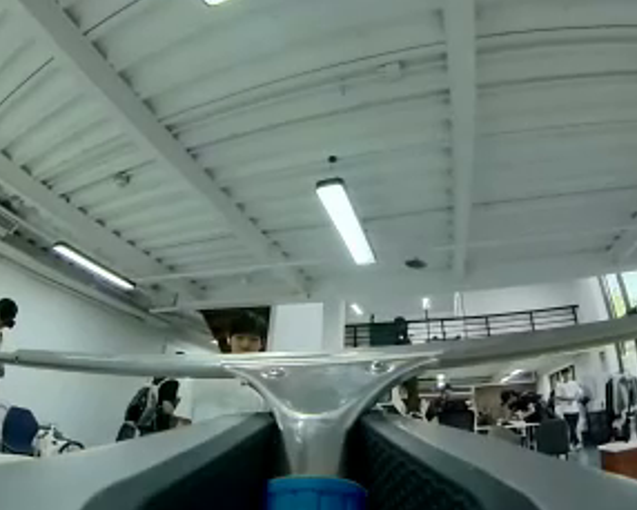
### Say how far the spot at pixel column 553, row 424 is from the spot at pixel column 214, row 150. (in m)
Roughly 4.43 meters

### What is the true 3D distance from the spot at pixel column 114, row 145 to the spot at pixel column 36, row 246, in m?
Roughly 2.96 meters

### Estimate the distance that separates the spot at pixel column 482, row 143 and the spot at pixel column 61, row 143. (in m)
Roughly 3.19 meters

### Where along the depth axis is the spot at pixel column 114, row 145, counting from the camera, in m?
Roughly 2.30 meters

### Which is the closer of the two, the spot at pixel column 214, row 150 or the spot at pixel column 148, row 210?
The spot at pixel column 214, row 150

### Distance of the spot at pixel column 36, row 246 from the lens, in m?
Roughly 3.92 meters

